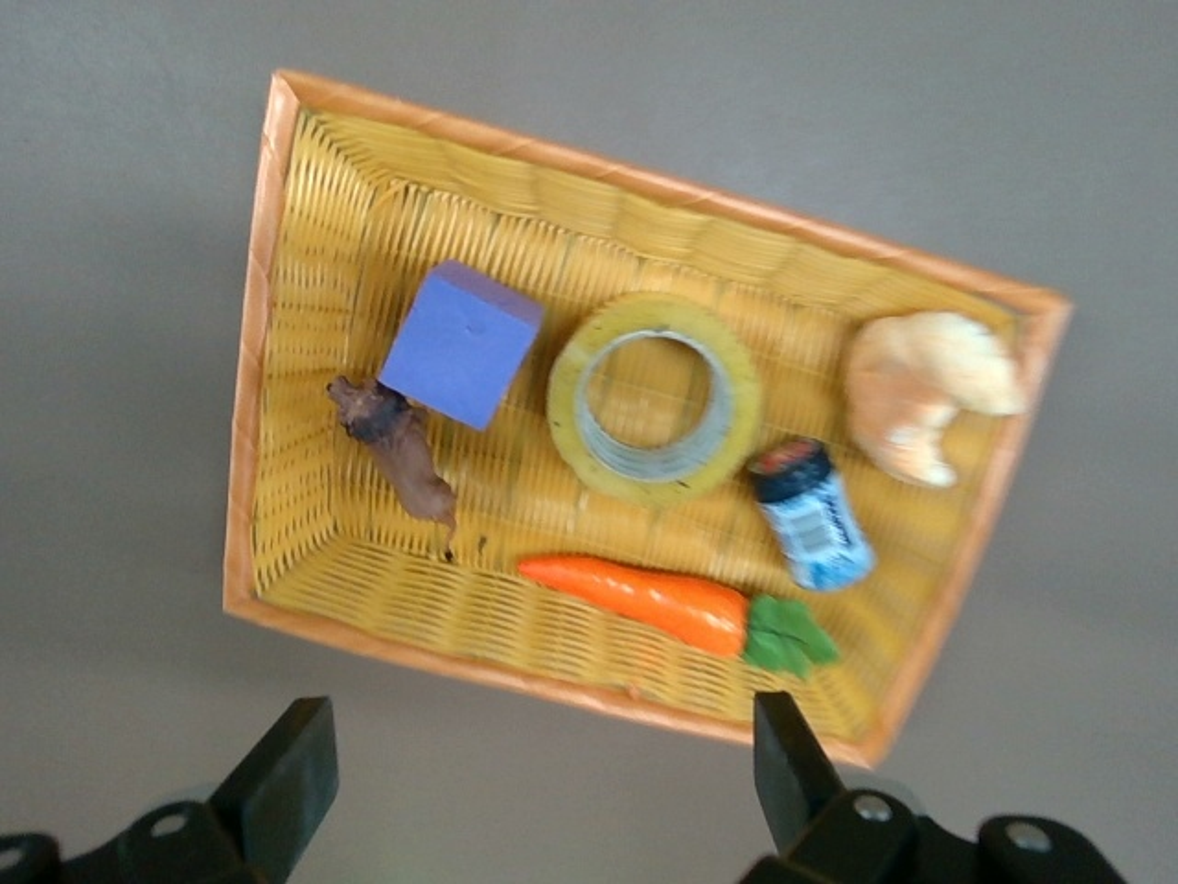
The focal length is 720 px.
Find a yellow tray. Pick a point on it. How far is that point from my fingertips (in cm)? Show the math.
Where the fingertips would meet: at (545, 704), depth ~ 16.4 cm
Yellow tray: at (378, 188), depth ~ 38.3 cm
Forward = object depth - fingertip depth = 38.3 - 16.4 = 21.9 cm
Right of the fingertips ~ -10.5 cm
Down from the fingertips ~ -19.8 cm
Straight-line distance = sqrt(forward**2 + right**2 + down**2) = sqrt(21.9**2 + (-10.5)**2 + (-19.8)**2) = 31.3 cm
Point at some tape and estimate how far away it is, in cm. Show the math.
Location: (681, 470)
Edges: (580, 477), (728, 328)
Apparent span = sqrt((728 - 580)**2 + (477 - 328)**2) = 210 px
Physical span ~ 11.0 cm
Depth = focal length * physical span / apparent span = 720 * 11.0 / 210 = 37.7 cm
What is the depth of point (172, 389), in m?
0.43
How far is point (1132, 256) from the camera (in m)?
0.40
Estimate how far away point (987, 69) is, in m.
0.38
